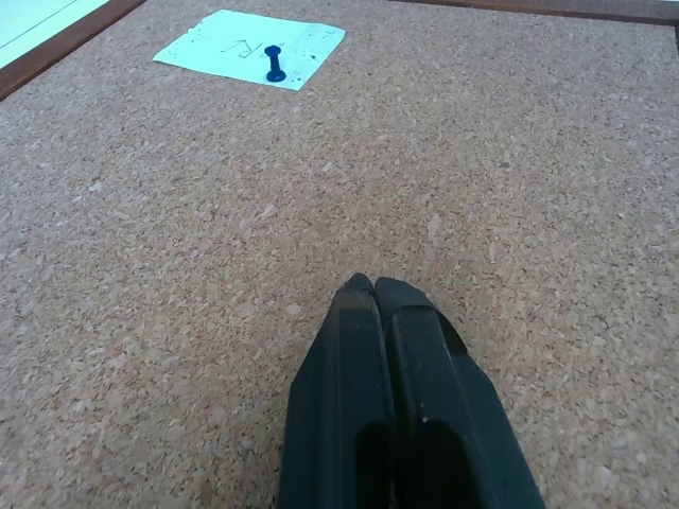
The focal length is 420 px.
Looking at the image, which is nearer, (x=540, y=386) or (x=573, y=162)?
(x=540, y=386)

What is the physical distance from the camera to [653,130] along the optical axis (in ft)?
0.462

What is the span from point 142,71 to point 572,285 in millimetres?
191

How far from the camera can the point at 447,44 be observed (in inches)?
7.24

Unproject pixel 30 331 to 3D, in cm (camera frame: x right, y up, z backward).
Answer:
(-8.1, -1.9, -10.9)

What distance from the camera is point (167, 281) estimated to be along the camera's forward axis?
116 millimetres

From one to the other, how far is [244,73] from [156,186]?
2.80 inches

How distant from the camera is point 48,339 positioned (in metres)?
0.107

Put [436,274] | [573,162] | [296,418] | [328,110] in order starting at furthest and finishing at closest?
[328,110]
[573,162]
[436,274]
[296,418]

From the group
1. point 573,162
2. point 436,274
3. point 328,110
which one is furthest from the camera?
point 328,110

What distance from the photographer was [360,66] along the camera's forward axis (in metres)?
0.177

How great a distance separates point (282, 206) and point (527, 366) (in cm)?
8.1

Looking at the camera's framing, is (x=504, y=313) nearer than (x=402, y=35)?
Yes

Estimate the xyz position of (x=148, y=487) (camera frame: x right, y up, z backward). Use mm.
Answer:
(-39, -47, -85)

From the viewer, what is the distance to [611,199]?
12.4 centimetres

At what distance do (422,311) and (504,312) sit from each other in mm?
36

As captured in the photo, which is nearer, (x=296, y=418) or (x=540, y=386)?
(x=296, y=418)

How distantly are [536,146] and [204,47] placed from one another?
0.507ft

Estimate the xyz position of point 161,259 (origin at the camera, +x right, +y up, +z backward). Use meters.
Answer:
(-0.051, 0.000, -0.121)

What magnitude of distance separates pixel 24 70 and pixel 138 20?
62 mm

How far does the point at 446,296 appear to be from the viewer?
0.355 ft

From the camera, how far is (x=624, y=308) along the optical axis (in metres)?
0.103

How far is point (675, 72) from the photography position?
0.160 m
